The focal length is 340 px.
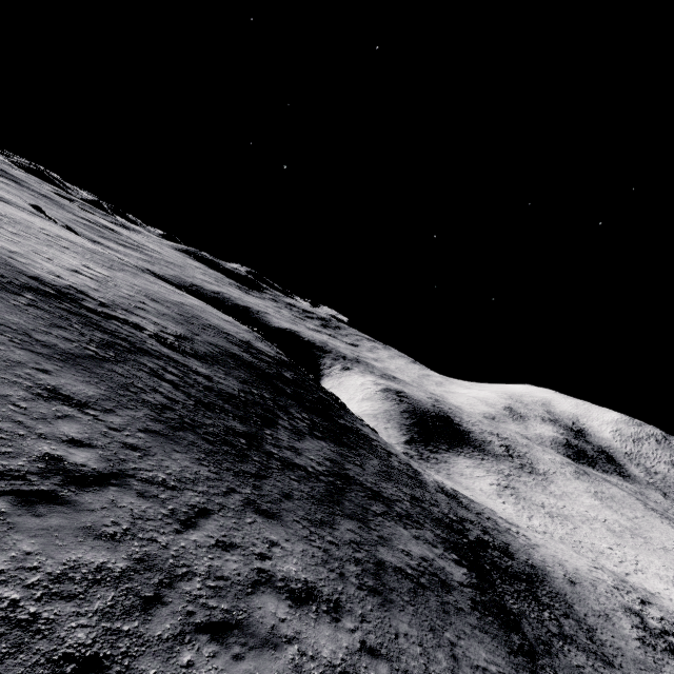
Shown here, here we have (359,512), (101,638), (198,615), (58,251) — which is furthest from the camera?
(58,251)

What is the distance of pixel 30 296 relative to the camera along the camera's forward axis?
43.9 ft

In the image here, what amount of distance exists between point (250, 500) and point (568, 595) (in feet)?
87.7

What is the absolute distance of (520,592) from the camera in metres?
19.5

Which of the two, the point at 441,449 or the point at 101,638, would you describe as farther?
the point at 441,449

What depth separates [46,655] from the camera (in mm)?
4285

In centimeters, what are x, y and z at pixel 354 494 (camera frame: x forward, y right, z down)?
(1634, 84, 764)

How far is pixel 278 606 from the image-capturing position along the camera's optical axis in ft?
24.2

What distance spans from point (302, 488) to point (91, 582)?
859 cm

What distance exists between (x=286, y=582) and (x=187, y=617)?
2.89 meters

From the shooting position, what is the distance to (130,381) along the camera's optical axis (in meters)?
12.0

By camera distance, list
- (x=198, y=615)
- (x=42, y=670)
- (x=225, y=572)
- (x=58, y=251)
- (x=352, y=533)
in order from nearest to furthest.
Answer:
(x=42, y=670) < (x=198, y=615) < (x=225, y=572) < (x=352, y=533) < (x=58, y=251)

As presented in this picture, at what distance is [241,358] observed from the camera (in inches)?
946

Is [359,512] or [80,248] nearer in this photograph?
[359,512]

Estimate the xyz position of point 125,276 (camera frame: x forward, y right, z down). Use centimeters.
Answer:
(2728, -1709, -490)

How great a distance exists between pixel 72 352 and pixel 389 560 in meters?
13.6

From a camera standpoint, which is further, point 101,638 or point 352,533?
point 352,533

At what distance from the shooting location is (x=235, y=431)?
45.6 ft

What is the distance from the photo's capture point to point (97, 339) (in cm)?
1338

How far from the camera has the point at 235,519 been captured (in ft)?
29.7

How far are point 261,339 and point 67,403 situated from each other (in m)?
26.6

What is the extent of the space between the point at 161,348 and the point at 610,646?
3085 cm

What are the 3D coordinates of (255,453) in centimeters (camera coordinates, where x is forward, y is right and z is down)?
(1332, -323, 460)
